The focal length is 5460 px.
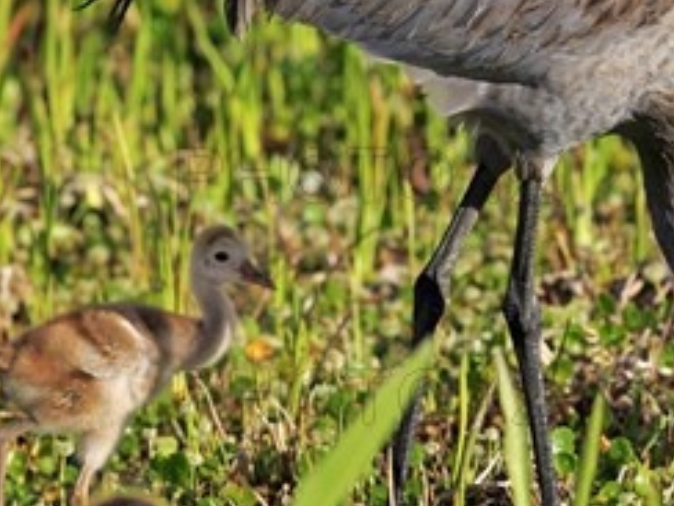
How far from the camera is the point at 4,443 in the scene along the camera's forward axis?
983 cm

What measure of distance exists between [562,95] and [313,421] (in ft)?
2.78

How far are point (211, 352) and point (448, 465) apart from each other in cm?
50

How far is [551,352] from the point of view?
1127 centimetres

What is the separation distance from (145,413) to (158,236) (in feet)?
4.12

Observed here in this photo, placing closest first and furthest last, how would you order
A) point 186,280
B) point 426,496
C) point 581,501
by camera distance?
point 581,501, point 426,496, point 186,280

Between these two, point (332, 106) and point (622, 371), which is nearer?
point (622, 371)

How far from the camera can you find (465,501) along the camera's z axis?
10.2 meters

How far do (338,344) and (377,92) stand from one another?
192 cm

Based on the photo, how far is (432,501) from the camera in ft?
32.7

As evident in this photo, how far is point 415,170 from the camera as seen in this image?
13.2 m

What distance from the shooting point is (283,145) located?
44.5ft

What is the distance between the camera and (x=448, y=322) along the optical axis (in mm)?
11724

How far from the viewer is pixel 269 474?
10.3 meters

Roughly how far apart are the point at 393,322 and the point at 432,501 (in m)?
1.79

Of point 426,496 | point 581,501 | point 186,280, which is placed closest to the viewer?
point 581,501

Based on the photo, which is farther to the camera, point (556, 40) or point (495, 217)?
point (495, 217)

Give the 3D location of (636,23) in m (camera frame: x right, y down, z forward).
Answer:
(0.54, -0.42, 9.89)

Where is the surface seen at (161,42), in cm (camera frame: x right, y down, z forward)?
(-44, -53, 1386)

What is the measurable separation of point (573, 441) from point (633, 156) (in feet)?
9.33

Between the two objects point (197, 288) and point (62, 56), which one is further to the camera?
point (62, 56)

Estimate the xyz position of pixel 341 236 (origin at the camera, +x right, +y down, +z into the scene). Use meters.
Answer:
(0.01, -0.04, 12.60)

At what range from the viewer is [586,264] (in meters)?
12.2
